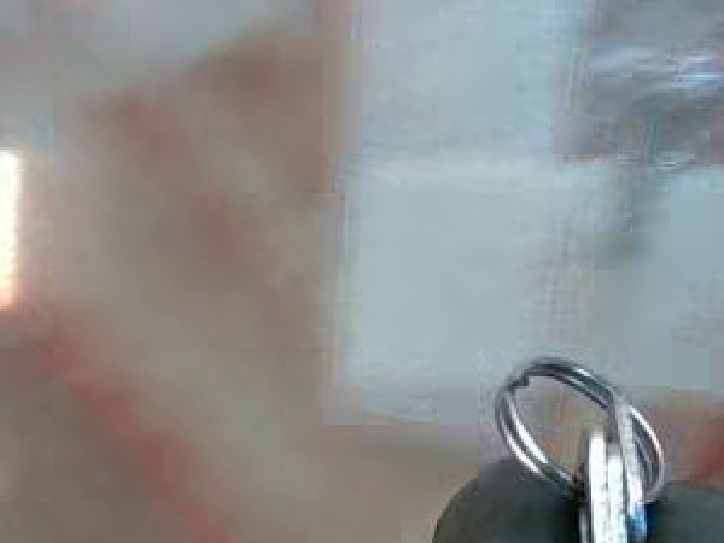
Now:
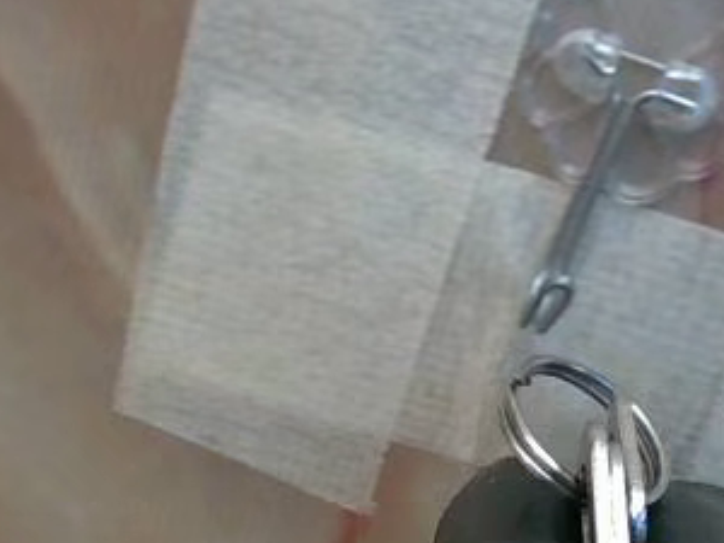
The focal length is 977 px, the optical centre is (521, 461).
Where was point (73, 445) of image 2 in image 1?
[308, 445]
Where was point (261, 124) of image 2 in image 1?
[406, 173]
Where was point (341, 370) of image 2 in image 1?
[491, 339]
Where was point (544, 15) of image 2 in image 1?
[585, 48]
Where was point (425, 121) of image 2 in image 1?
[518, 142]
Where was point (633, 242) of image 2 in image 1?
[683, 191]
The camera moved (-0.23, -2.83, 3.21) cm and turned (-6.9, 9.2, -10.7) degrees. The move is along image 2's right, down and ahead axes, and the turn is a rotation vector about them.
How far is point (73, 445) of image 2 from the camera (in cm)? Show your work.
Same point in image 1: (308, 445)
Lens distortion: small
With the camera's turn undone = (308, 445) rotated by (6.9, -9.2, 10.7) degrees = (152, 266)
Shift in y = 266 − 445 = -179 px
Pixels from centre = 266 − 461 = -195 px
Depth = (focal length × move down − pixels from centre × move ahead) / shift = (977 × (-2.83) − (-195) × 3.21) / (-179) = (-2764.91 − (-625.95)) / (-179) = -2138.96 / (-179) = 11.9 cm
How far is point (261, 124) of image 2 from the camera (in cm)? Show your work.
Same point in image 1: (406, 173)
Lens distortion: small
With the camera's turn undone = (406, 173) rotated by (6.9, -9.2, 10.7) degrees = (306, -4)
Shift in y = -4 − 124 = -128 px
Pixels from centre = -4 − 461 = -465 px
Depth = (focal length × move down − pixels from centre × move ahead) / shift = (977 × (-2.83) − (-465) × 3.21) / (-128) = (-2764.91 − (-1492.65)) / (-128) = -1272.26 / (-128) = 9.9 cm
